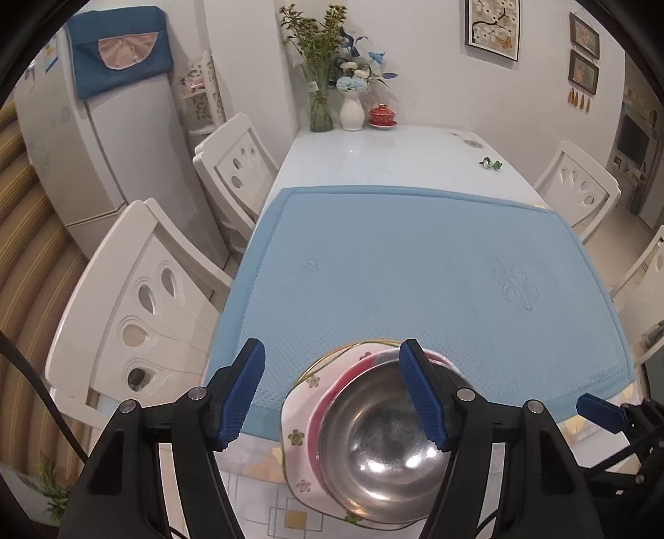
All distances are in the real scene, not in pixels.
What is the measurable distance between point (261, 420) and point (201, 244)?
3.738ft

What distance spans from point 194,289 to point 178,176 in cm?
79.8

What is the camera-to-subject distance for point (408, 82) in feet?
2.487

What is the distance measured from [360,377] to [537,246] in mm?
478

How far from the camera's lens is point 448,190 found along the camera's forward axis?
1.735 feet

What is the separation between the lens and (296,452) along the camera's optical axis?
7.05 inches

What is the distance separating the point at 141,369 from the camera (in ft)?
0.835

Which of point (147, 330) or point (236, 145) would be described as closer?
point (147, 330)

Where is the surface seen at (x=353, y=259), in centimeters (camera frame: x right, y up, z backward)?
(3.3, 1.6, -38.8)

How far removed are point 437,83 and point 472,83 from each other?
15.8cm

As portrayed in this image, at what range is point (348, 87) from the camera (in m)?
0.704

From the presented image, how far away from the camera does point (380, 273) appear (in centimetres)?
36.7

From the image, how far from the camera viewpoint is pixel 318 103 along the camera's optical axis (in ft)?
2.556

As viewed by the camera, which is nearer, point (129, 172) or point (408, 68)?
point (129, 172)

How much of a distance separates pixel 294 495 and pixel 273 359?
0.163 m

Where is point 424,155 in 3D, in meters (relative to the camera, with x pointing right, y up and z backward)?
(0.276, 0.343, -0.672)

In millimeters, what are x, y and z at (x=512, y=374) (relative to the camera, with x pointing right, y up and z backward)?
(229, -131, -242)

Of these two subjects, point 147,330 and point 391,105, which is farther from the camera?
point 391,105

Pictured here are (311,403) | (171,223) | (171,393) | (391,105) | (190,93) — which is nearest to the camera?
(311,403)

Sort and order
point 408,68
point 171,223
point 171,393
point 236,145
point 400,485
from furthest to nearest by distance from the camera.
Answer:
point 408,68
point 236,145
point 171,223
point 171,393
point 400,485

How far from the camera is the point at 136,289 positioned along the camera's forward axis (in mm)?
280

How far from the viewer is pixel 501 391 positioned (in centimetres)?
23.1

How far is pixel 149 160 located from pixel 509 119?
1490 millimetres
